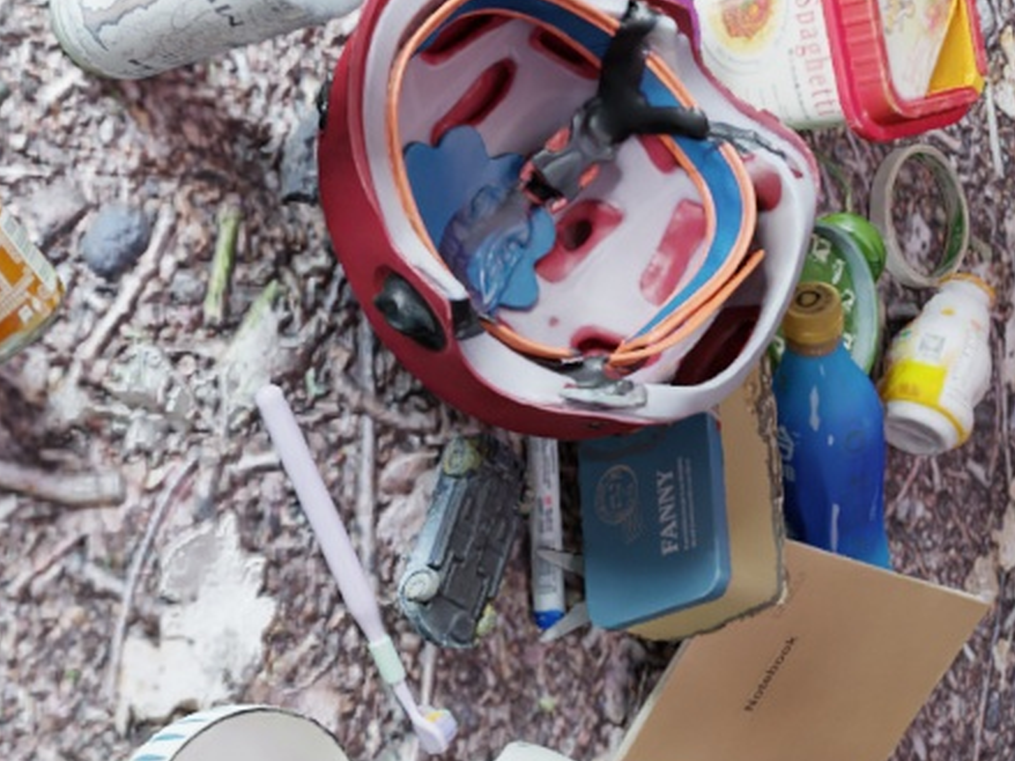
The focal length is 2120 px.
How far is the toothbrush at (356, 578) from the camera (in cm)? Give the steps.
Opposite edges: (256, 390), (445, 753)
Physical size across the view ≈ 18.5 cm
Size in pixels = √((445 − 256)² + (753 − 390)²) = 409 px
Depth = focal length × physical size ÷ size in pixels = 2120 × 18.5 ÷ 409 = 95.9 cm
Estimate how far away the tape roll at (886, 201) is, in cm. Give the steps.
Opposite edges: (904, 145), (938, 285)
Physical size across the view ≈ 8.7 cm
Size in pixels = √((938 − 904)² + (285 − 145)²) = 144 px
Depth = focal length × physical size ÷ size in pixels = 2120 × 8.7 ÷ 144 = 128.1 cm
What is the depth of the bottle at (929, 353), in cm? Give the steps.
Opposite edges: (966, 271), (913, 454)
Physical size across the view ≈ 11.2 cm
Size in pixels = √((966 − 913)² + (454 − 271)²) = 191 px
Depth = focal length × physical size ÷ size in pixels = 2120 × 11.2 ÷ 191 = 124.3 cm
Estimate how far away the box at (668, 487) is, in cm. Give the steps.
Opposite edges: (757, 366), (755, 614)
Physical size across the view ≈ 12.1 cm
Size in pixels = √((757 − 755)² + (614 − 366)²) = 248 px
Depth = focal length × physical size ÷ size in pixels = 2120 × 12.1 ÷ 248 = 103.4 cm
